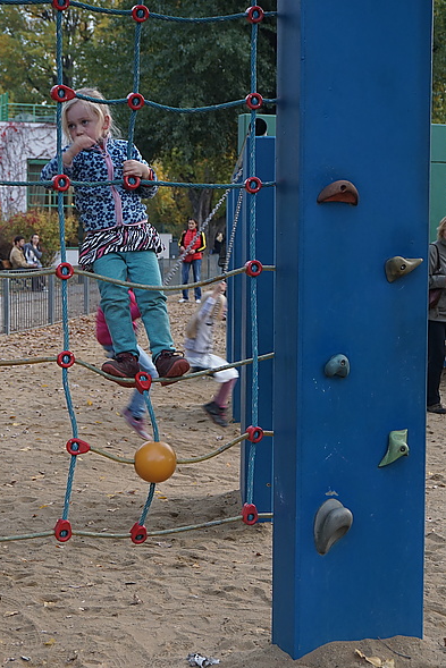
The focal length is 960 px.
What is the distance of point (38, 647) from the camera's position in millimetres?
3371

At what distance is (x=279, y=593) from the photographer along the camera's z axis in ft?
10.0

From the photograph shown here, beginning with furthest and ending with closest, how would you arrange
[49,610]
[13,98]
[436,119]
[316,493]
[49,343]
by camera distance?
[13,98] → [436,119] → [49,343] → [49,610] → [316,493]

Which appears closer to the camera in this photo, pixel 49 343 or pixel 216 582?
pixel 216 582

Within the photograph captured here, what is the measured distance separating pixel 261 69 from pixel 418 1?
17.9 metres

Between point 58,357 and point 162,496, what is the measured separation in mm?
2685

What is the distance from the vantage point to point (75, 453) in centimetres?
319

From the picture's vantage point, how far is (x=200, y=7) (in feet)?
65.7

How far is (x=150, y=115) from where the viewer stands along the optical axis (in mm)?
22030

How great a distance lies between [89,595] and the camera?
155 inches

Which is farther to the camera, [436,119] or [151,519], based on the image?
[436,119]

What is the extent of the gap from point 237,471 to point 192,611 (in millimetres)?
2814

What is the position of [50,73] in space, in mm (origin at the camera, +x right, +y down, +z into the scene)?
(-7504, -11352, 41742)

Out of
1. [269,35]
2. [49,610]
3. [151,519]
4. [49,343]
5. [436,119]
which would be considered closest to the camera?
[49,610]

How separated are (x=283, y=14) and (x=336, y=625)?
1.94 metres

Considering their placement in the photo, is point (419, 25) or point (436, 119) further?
point (436, 119)

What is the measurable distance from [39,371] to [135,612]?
296 inches

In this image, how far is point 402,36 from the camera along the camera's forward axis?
9.80 ft

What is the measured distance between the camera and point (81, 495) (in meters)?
5.67

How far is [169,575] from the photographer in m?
4.21

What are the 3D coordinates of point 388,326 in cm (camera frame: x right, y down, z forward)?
(52, -3, 303)

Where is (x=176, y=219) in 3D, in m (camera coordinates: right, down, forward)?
(-2.14, -5.28, 44.17)

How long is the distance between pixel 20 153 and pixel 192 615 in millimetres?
31834
